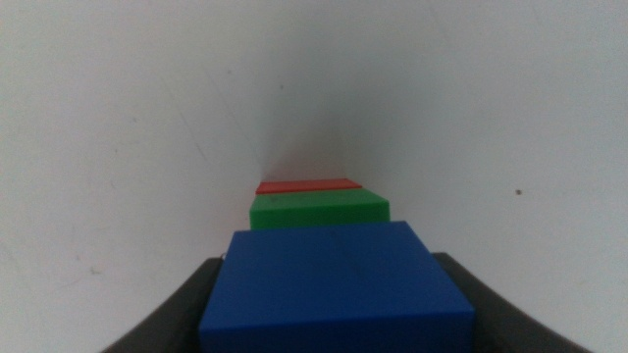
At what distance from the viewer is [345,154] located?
0.255m

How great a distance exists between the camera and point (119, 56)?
0.243 meters

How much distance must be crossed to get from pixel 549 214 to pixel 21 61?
12.25 inches

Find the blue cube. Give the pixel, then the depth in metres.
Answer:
(338,288), 0.124 metres

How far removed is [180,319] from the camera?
0.086 m

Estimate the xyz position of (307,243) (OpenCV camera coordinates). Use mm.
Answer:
(-2, 22, 148)

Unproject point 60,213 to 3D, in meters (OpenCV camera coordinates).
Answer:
(-0.141, 0.020, 0.248)

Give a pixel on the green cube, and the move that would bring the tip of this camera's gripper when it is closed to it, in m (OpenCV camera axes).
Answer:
(319, 208), offset (-0.002, -0.020, 0.040)

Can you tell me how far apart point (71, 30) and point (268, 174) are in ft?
0.428

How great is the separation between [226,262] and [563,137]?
0.224 m

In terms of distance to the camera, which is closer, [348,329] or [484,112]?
[348,329]

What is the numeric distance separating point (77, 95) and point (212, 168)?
8.2cm

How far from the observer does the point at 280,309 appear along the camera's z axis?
11.2cm

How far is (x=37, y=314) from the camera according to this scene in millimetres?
252

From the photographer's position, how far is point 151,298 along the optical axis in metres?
0.255

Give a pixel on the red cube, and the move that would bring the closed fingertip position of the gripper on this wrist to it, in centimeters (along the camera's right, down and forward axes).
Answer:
(308, 184), offset (-0.7, -2.7, 12.0)

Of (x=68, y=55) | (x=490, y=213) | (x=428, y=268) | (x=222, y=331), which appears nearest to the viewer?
(x=222, y=331)

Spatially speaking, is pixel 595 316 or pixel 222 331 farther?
pixel 595 316

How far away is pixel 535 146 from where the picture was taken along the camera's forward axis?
0.263 meters

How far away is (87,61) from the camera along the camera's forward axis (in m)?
0.242
